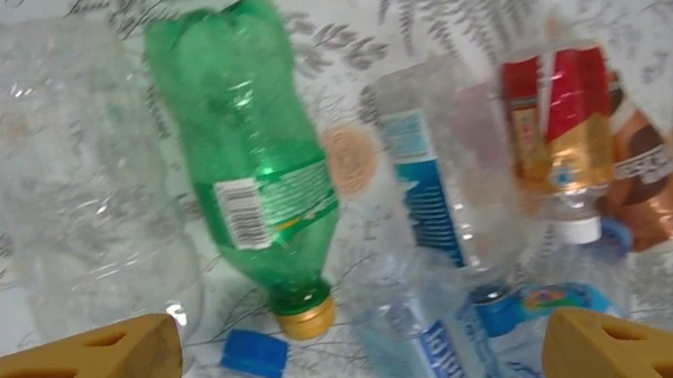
Work out how much the end effector should move sideways and vertically to point at the green plastic bottle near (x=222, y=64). [centimeters]
5.5 centimetres left; 1.4 centimetres up

What's the remaining forward stroke to the green plastic bottle? [centimeters]
Around 12.7 centimetres

